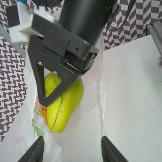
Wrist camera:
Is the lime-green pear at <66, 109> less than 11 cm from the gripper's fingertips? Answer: Yep.
